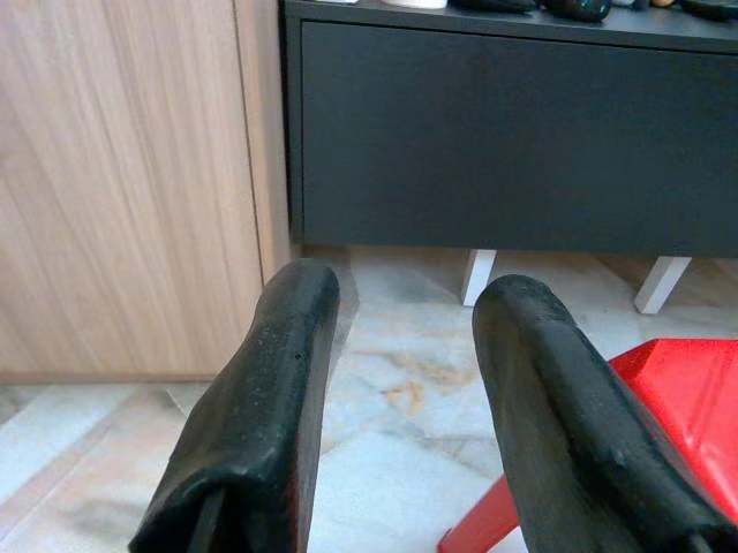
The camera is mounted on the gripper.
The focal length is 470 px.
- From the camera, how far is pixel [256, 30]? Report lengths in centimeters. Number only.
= 44.1
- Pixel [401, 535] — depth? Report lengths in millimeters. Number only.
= 643
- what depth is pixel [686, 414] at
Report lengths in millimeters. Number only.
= 272
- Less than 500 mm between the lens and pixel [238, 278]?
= no
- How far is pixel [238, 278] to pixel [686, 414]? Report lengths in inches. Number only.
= 19.3
